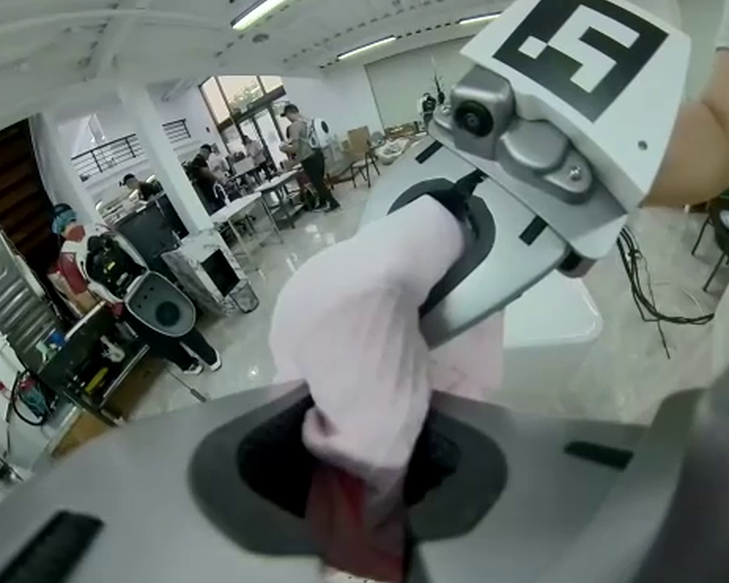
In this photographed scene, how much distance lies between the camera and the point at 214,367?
1.642 meters

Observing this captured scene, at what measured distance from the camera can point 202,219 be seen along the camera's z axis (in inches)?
87.41

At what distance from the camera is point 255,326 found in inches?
76.25

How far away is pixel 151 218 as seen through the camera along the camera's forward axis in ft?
6.246

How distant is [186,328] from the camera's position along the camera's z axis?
130.2 cm

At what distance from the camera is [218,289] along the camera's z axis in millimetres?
2059

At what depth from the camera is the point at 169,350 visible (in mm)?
1432

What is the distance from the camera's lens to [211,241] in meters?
1.970

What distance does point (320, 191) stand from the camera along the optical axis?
3.573m
